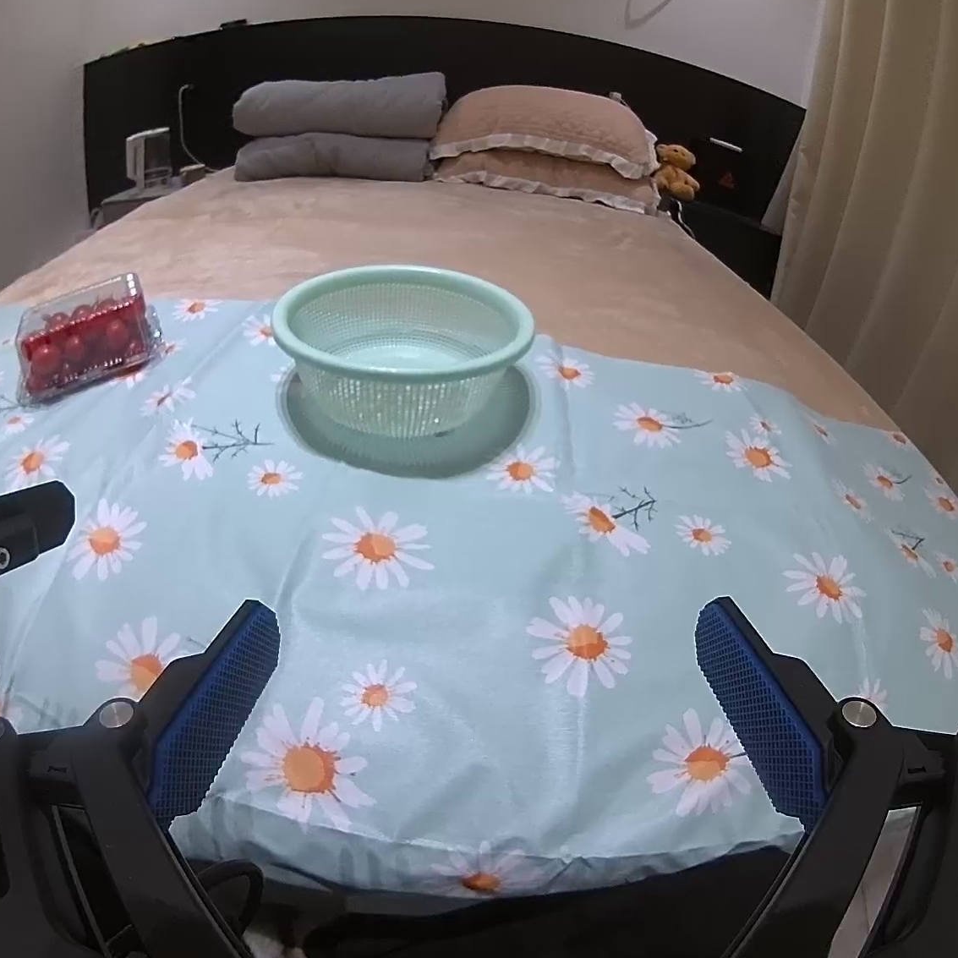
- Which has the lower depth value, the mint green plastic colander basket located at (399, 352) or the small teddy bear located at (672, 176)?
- Should be the mint green plastic colander basket.
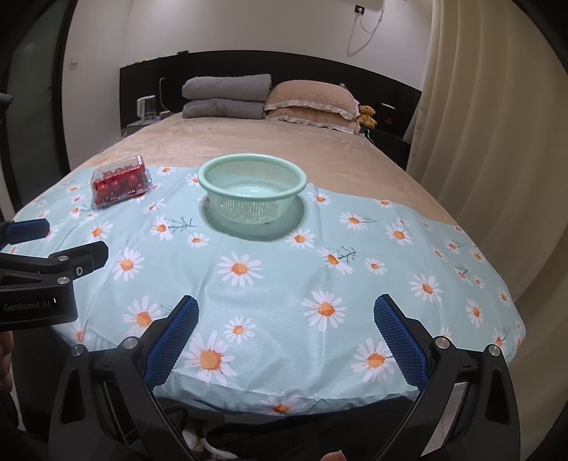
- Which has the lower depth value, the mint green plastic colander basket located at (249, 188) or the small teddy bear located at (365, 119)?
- Should be the mint green plastic colander basket.
